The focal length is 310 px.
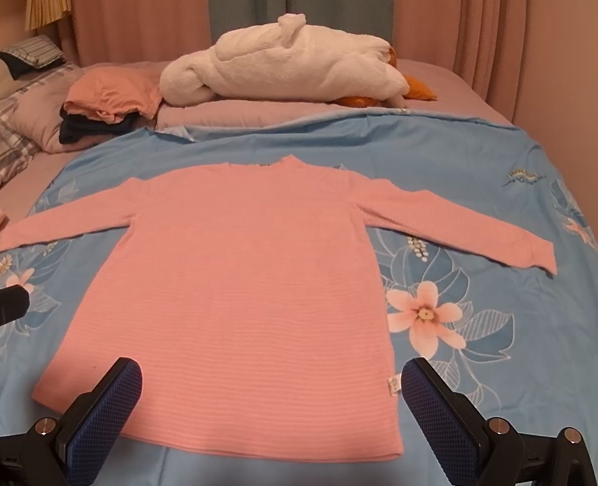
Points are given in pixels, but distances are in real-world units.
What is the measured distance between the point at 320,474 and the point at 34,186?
805 mm

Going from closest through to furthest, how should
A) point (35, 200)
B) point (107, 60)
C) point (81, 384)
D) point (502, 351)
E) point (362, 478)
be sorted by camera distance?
1. point (362, 478)
2. point (81, 384)
3. point (502, 351)
4. point (35, 200)
5. point (107, 60)

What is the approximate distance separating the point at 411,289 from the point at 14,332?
48.5 cm

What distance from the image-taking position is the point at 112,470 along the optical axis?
158mm

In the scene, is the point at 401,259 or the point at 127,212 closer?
the point at 401,259

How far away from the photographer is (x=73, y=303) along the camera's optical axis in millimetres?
288

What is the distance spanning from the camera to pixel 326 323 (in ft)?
0.915

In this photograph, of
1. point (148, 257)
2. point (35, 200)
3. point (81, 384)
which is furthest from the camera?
point (35, 200)

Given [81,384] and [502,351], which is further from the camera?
[502,351]

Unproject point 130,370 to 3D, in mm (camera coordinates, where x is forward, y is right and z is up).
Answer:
(85, -57, -42)

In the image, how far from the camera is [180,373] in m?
0.235

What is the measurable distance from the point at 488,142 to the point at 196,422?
718mm

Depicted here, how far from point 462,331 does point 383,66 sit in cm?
57.1

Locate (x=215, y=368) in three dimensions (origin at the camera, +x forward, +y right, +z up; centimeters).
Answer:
(24.2, -7.1, -10.8)

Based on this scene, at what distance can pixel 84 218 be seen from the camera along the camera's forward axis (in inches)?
16.42

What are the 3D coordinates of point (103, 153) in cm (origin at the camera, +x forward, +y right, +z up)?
(57.6, -44.0, 21.9)

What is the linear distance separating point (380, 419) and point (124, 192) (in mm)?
509

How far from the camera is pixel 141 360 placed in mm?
241

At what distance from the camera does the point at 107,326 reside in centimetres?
26.6

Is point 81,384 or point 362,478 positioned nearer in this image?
point 362,478

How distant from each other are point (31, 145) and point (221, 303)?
925mm

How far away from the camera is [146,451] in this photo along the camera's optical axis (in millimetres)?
178

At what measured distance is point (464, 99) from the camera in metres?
0.798
